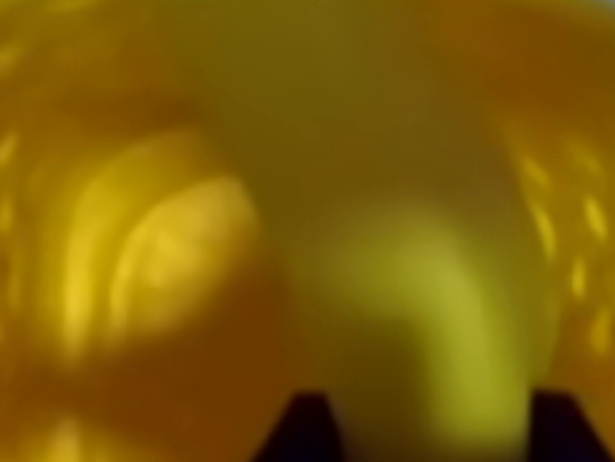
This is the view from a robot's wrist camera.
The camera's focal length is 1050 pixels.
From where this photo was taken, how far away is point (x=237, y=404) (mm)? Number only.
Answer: 264
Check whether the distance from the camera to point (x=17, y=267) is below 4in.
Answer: No.
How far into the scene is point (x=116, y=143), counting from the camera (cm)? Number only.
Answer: 24.2
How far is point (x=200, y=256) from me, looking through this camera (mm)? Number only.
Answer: 263
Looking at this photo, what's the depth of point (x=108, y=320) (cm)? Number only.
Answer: 26.0
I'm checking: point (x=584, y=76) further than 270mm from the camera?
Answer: No.
